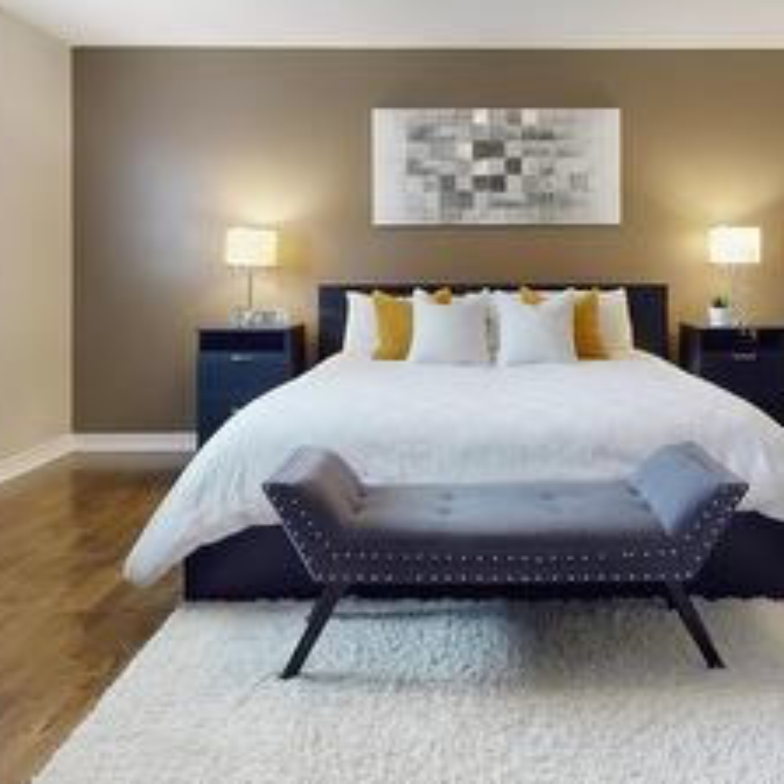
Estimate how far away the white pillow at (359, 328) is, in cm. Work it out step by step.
Edge pixels: (363, 292), (358, 356)
True span ~ 34.9 cm
Span in pixels = sqrt((363 - 358)**2 + (356 - 292)**2) = 64 px
Focal length ~ 820 px
Distance = focal length * true span / span in pixels = 820 * 34.9 / 64 = 447.2 cm
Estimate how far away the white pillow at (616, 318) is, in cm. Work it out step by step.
Edge pixels: (610, 289), (619, 356)
True span ~ 37.1 cm
Span in pixels = sqrt((619 - 610)**2 + (356 - 289)**2) = 68 px
Distance = focal length * true span / span in pixels = 820 * 37.1 / 68 = 447.4 cm
